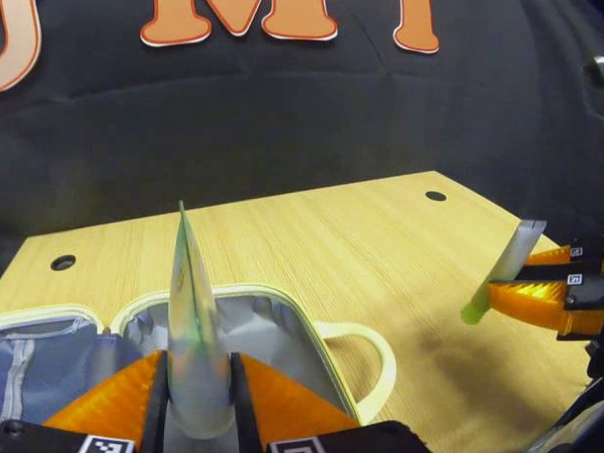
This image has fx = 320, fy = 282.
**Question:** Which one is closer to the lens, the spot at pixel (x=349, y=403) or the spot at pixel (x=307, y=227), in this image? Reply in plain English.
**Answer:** I'd say the spot at pixel (x=349, y=403).

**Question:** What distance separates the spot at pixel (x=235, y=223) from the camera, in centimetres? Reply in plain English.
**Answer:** 64.2 centimetres or so.

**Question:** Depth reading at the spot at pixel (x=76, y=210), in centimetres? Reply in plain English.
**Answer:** 54.9 centimetres, roughly.

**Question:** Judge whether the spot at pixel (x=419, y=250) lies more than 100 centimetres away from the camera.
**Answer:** No.

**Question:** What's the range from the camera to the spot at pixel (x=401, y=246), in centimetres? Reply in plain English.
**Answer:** 58.9 centimetres, roughly.

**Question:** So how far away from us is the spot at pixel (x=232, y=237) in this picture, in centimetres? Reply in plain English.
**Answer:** The spot at pixel (x=232, y=237) sits about 59.4 centimetres away.

